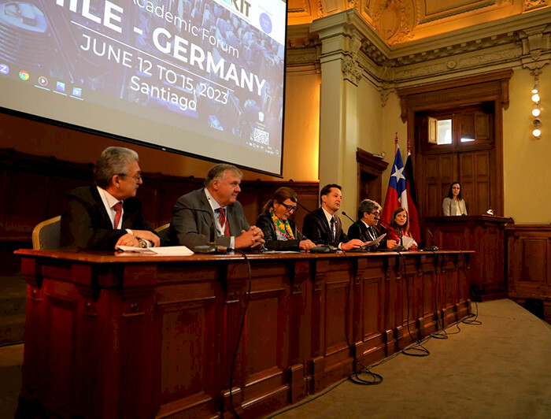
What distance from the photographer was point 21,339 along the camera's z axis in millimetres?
3033

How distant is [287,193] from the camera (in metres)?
3.05

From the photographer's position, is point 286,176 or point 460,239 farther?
point 286,176

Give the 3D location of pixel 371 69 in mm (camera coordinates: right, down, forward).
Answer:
(1603, -2342, 7094)

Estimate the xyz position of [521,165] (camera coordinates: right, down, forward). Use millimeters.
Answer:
(3664, -662, 6305)

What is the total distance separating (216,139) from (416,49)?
15.2 ft

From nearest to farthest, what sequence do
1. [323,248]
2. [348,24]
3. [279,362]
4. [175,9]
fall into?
[279,362] → [323,248] → [175,9] → [348,24]

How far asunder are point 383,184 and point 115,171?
593 centimetres

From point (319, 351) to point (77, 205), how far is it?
4.54 feet

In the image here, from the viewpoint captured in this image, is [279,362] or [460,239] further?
[460,239]

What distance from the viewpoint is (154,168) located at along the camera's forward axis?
16.4 feet

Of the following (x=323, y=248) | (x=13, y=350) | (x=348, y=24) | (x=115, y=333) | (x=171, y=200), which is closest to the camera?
(x=115, y=333)

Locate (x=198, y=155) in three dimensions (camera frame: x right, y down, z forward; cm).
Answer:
(-71, -50, 389)

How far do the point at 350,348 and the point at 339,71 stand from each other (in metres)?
4.68

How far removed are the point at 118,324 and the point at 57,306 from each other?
388 mm

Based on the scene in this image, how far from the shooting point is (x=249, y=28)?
4.46 m

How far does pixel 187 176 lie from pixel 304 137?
215 cm

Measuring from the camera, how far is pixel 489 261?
552 centimetres

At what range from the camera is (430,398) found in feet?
6.78

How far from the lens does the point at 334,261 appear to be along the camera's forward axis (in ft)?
7.61

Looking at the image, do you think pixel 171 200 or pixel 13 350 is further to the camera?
pixel 171 200

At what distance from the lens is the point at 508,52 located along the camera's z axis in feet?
21.1

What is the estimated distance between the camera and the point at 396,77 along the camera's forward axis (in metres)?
7.41
